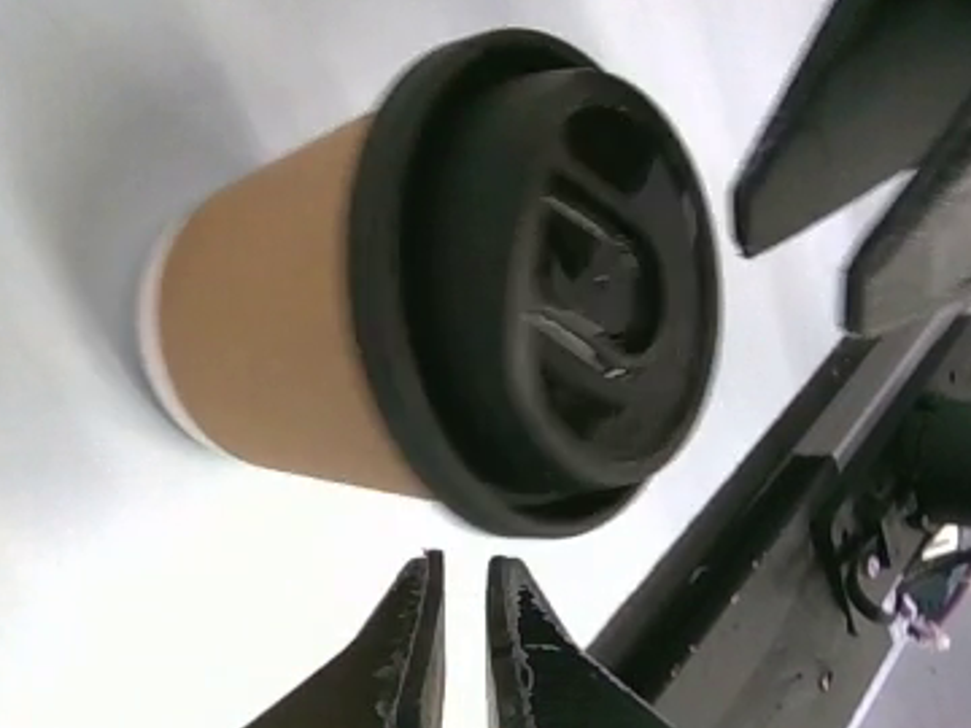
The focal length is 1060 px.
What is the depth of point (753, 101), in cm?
41.2
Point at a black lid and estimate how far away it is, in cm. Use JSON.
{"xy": [532, 249], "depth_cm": 15.7}
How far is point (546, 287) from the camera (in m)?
0.169
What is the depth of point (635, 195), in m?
0.184
